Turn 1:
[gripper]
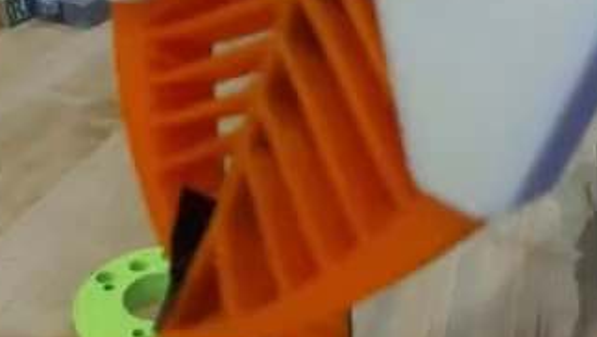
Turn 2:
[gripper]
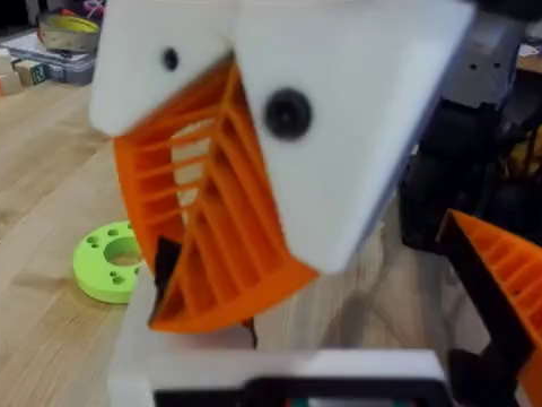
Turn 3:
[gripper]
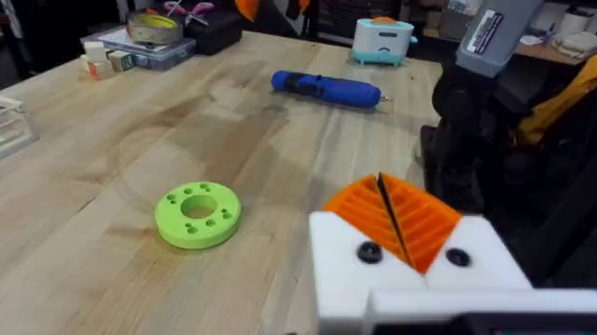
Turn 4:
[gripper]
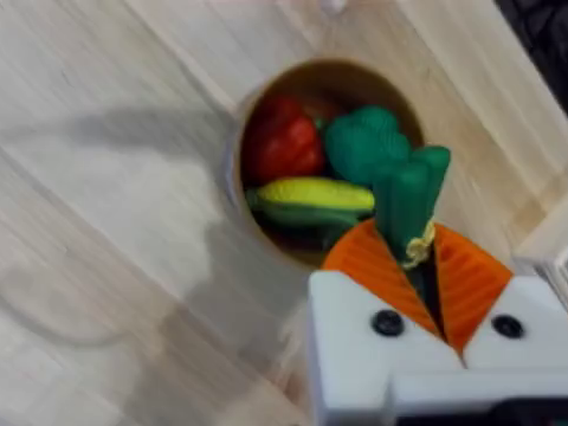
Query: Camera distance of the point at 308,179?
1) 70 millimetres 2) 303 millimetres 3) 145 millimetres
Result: 2)
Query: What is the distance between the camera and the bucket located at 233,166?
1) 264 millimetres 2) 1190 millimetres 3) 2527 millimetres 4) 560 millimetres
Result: 1)
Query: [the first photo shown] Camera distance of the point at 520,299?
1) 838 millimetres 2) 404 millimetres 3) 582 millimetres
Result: 2)
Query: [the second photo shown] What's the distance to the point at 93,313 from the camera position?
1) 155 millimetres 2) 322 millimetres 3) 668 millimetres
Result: 2)
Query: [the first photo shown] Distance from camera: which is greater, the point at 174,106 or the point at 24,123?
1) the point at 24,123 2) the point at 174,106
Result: 1)
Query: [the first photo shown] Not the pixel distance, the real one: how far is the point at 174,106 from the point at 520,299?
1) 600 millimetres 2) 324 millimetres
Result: 2)
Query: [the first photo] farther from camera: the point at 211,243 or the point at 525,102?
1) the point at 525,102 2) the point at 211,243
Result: 2)
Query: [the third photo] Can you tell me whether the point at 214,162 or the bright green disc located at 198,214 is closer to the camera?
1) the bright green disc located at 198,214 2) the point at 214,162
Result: 1)
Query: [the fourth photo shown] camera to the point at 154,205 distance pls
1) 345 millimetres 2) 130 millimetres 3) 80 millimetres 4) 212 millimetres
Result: 1)
